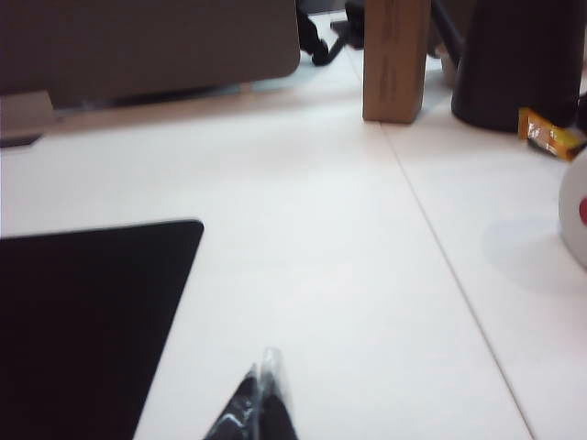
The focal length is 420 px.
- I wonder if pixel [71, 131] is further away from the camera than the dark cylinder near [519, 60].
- Yep.
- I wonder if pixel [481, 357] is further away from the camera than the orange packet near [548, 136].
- Nope.
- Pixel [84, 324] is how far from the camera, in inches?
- 12.0 in.
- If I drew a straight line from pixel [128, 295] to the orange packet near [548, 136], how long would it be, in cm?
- 43.9 cm.
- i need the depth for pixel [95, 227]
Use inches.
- 16.5 in.
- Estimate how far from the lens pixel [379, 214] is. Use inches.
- 15.1 in.
